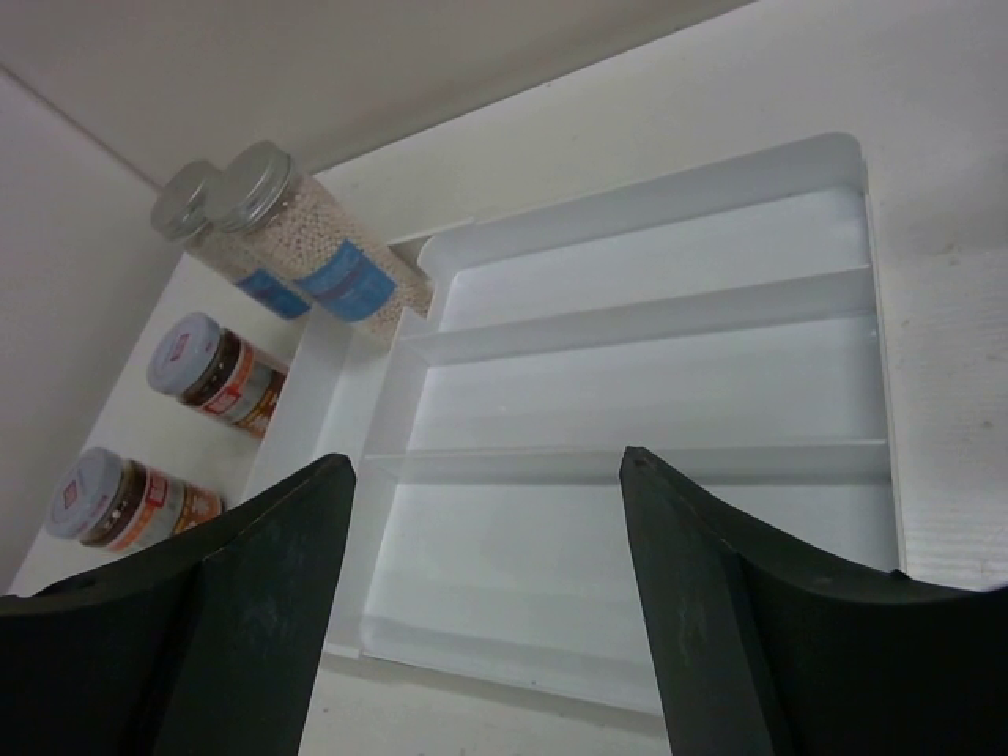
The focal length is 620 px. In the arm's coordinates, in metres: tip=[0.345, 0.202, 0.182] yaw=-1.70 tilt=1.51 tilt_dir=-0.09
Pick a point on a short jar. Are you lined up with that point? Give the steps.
Short jar: at (205, 366)
Going straight down, the gripper lands at: (694, 618)
Gap right in the image ≈ -0.265 m
Gap up in the image ≈ 0.180 m
Image right, in the arm's axes = (cos(yaw), sin(yaw)) = (cos(-1.70), sin(-1.70)) = (-0.129, -0.992)
Image up, in the arm's axes = (-sin(yaw), cos(yaw)) = (0.992, -0.129)
Move = gap right × image right + gap up × image up = -0.265 × (-0.129, -0.992) + 0.180 × (0.992, -0.129) = (0.213, 0.240) m
New position = tip + move = (0.345, 0.202) + (0.213, 0.240) = (0.558, 0.442) m
Length of the move = √(0.213² + 0.240²) = 0.321 m
Lined up (within 0.02 m)? 0.321 ≥ 0.02, so no
